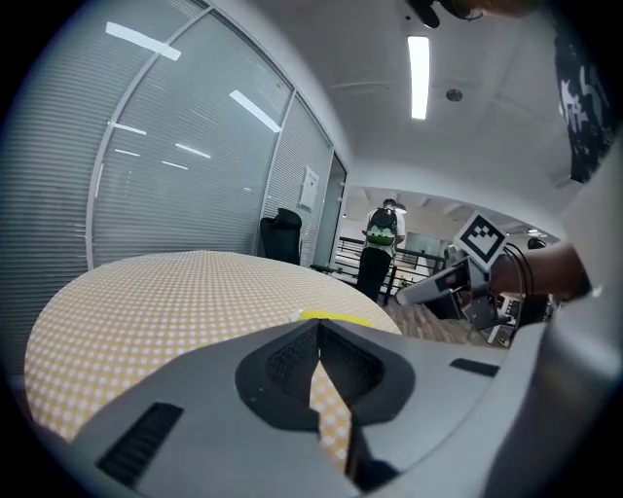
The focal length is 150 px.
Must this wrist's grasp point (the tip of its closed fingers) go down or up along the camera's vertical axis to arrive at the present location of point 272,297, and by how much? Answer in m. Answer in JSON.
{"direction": "down", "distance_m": 0.097}

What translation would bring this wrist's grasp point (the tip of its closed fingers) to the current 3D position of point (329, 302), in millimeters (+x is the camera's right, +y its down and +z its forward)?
(46, 125, 355)

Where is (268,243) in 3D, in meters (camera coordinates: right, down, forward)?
(-0.351, -0.033, 1.119)

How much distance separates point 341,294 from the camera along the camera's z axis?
1.798ft

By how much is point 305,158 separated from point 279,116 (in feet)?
1.793

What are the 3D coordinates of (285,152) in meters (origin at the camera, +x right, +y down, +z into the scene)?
(-0.261, -0.914, 1.245)

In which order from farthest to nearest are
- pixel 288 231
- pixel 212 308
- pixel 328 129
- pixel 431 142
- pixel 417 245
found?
1. pixel 417 245
2. pixel 431 142
3. pixel 328 129
4. pixel 288 231
5. pixel 212 308

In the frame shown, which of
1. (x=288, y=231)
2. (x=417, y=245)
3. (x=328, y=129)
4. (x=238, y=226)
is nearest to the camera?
(x=238, y=226)

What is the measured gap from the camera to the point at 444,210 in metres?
3.126

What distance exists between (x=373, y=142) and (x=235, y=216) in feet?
10.745

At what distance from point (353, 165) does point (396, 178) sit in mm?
957

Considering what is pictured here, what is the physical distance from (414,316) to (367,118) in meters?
3.851

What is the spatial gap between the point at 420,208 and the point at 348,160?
2459 millimetres

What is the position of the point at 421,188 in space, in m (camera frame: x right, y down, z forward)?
(2.100, -1.156, 2.349)

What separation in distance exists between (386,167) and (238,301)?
336.2 centimetres

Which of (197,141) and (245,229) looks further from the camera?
(245,229)

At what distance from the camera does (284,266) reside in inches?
30.70

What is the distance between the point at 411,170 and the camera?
2.407 metres

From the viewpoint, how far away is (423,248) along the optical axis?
3.397 meters

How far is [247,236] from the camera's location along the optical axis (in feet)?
3.673

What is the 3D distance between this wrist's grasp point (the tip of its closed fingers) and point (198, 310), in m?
0.321

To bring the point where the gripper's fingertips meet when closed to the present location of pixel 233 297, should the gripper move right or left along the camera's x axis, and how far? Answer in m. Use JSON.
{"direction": "left", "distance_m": 0.231}

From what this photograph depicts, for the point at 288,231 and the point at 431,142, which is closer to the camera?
the point at 288,231

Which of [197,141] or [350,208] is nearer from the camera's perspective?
[197,141]

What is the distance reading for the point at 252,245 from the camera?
1.184 meters

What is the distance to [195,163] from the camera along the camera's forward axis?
2.084ft

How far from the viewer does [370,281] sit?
168.8 cm
